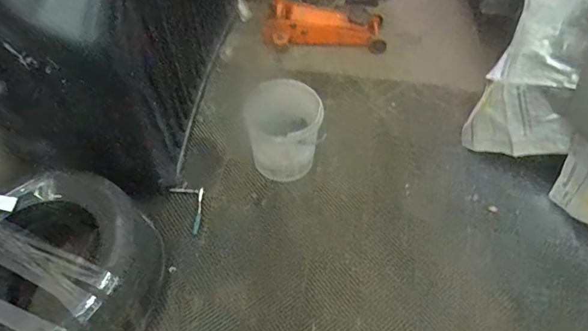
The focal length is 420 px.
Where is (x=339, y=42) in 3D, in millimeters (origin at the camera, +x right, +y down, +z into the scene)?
(236, -643, 2219)

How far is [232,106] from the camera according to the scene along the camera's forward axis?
7.116ft

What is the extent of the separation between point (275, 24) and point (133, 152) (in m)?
1.015

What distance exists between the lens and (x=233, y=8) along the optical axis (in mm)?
2236

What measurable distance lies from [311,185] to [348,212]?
193mm

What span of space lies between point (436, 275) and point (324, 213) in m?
0.503

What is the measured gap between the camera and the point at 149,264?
1.305 m

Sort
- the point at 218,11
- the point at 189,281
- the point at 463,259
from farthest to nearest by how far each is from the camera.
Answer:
the point at 218,11
the point at 463,259
the point at 189,281

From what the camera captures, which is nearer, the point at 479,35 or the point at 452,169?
the point at 452,169

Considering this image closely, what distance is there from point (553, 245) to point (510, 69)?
0.707 metres

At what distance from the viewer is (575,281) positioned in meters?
1.609

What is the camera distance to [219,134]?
211.0 cm

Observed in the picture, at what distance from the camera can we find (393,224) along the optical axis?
177.1cm

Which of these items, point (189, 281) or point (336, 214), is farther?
point (336, 214)

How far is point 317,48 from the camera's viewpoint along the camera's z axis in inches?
87.14

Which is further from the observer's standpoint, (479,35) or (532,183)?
(479,35)

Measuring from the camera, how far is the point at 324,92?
209.6 centimetres

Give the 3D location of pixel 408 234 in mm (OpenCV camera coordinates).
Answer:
(474, 284, 1750)

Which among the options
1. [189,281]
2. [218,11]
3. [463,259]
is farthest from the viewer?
[218,11]

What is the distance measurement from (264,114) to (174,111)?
44.3 centimetres

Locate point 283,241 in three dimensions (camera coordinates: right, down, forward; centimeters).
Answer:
(-4.4, 30.6, 171.8)

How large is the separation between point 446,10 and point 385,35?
34.1 centimetres

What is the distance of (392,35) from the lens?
7.323 feet
